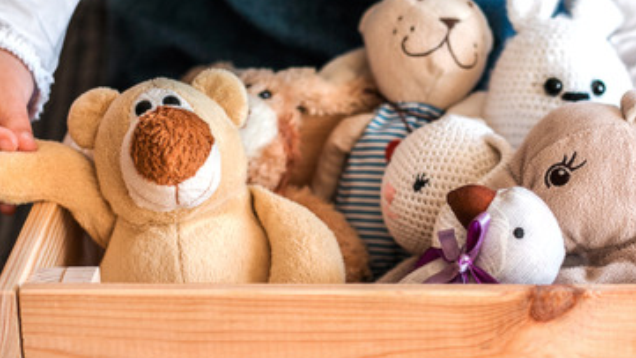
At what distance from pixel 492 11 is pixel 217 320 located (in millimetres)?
469

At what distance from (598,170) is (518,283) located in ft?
0.29

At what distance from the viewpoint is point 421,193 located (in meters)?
0.81

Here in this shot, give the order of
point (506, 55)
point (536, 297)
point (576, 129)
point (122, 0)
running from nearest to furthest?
1. point (536, 297)
2. point (576, 129)
3. point (506, 55)
4. point (122, 0)

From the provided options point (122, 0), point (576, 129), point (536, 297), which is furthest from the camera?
point (122, 0)

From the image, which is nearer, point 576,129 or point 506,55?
point 576,129

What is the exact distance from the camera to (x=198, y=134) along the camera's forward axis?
713 millimetres

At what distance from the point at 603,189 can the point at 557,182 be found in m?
0.03

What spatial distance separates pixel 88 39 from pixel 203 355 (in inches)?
27.6

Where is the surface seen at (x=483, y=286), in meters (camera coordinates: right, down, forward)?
(0.08, 0.05, 0.63)

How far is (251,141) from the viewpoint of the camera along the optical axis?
34.7 inches

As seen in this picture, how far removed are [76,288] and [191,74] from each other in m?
0.39

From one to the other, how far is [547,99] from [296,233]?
21cm

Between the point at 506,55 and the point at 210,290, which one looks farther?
the point at 506,55

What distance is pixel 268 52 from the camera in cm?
108

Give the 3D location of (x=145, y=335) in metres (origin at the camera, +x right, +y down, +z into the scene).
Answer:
(-0.09, 0.08, 0.65)

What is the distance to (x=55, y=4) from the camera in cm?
98

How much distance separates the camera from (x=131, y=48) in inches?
43.6

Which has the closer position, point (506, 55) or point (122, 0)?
point (506, 55)

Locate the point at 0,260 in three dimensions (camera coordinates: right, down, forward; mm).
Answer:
(-289, 74, 1146)

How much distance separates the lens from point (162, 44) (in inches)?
42.7

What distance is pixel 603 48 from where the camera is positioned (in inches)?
34.3

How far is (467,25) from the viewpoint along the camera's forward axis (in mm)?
910
